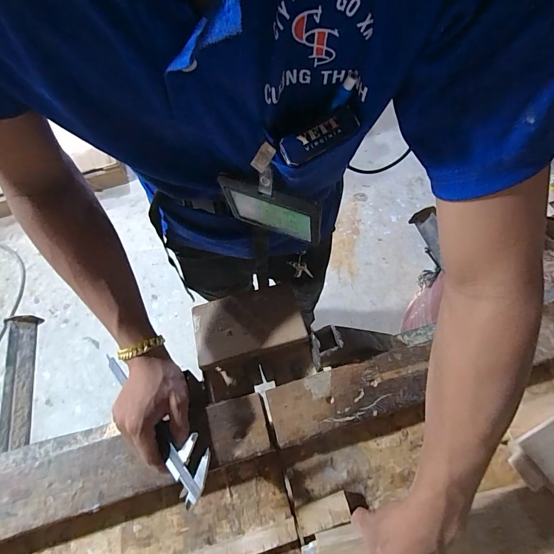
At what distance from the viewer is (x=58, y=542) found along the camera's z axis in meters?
0.408

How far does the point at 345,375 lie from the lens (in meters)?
0.428

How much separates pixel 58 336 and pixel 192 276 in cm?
96.4

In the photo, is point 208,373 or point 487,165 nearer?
point 487,165

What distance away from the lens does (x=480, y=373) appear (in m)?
0.241

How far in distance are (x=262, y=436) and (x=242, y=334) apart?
0.135 meters

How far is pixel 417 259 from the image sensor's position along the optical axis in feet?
4.319

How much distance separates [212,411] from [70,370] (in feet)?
3.621

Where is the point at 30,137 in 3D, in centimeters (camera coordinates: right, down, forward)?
(-22.7, -12.9, 31.4)

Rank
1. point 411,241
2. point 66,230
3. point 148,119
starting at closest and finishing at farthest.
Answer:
1. point 148,119
2. point 66,230
3. point 411,241

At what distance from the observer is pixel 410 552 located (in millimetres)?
297

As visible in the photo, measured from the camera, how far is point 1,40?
0.201 m

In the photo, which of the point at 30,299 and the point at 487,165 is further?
the point at 30,299

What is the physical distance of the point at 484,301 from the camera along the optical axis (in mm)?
231

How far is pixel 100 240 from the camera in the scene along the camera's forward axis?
376mm

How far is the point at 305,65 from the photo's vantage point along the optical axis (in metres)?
0.204

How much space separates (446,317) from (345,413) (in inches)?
8.00

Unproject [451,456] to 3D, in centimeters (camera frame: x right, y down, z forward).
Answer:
(14.1, 14.4, 26.5)

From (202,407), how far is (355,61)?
1.408 feet

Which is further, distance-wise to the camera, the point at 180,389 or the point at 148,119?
the point at 180,389

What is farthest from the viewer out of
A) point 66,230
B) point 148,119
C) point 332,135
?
point 66,230

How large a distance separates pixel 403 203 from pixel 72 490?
4.869ft

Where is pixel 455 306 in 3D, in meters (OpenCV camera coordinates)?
(0.142, 0.023, 0.259)
